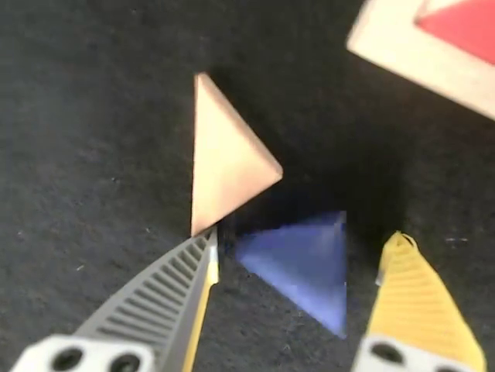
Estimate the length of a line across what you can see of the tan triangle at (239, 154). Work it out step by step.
Physical size: about 2.3 cm
Edge pixels: (193, 154), (273, 155)
Size in pixels = sqrt((273 - 193)^2 + (155 - 154)^2) = 80 px
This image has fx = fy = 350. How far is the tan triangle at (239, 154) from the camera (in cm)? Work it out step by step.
Distance = focal length * physical size / size in pixels = 350 * 2.3 / 80 = 10.1 cm
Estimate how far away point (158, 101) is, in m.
0.099
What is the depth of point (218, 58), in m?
0.093
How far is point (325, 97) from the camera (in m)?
0.097
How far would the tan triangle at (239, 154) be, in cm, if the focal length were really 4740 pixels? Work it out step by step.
Distance = focal length * physical size / size in pixels = 4740 * 2.3 / 80 = 136.3 cm
